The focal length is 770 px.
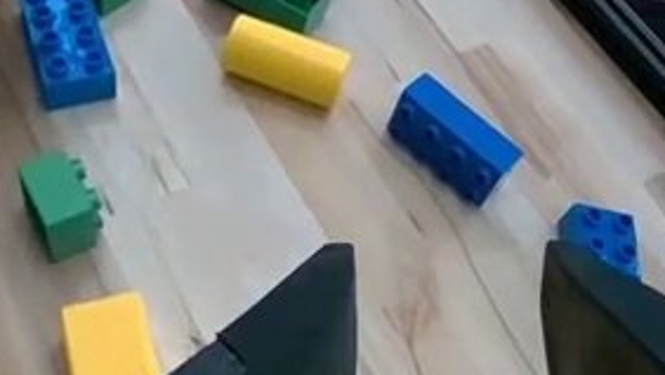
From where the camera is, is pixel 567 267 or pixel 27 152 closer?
pixel 567 267

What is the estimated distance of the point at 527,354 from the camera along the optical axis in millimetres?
349

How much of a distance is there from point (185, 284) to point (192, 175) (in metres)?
0.06

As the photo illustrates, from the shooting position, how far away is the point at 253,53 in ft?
1.24

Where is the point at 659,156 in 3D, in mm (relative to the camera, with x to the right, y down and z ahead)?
(187, -18, 429)

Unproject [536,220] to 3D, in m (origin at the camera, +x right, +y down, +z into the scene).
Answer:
(0.105, 0.017, 0.389)

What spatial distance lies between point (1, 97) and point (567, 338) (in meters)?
0.33

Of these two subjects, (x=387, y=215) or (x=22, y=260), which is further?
(x=387, y=215)

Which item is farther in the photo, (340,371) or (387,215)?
(387,215)

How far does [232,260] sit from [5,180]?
105 mm

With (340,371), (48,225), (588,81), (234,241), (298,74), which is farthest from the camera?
(588,81)

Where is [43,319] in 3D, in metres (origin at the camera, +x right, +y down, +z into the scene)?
(-0.114, 0.052, 0.313)

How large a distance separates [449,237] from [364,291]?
0.05 meters

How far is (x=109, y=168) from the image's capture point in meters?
0.35

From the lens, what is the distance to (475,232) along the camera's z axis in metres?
0.38

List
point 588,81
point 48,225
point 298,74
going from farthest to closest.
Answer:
point 588,81
point 298,74
point 48,225

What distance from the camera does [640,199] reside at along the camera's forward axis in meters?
0.41

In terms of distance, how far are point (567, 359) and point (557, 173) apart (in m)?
0.33

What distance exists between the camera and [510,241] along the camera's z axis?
1.242 feet

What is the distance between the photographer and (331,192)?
372 mm

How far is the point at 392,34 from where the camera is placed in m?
0.44

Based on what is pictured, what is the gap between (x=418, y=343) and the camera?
1.118ft

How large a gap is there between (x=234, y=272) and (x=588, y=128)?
220mm
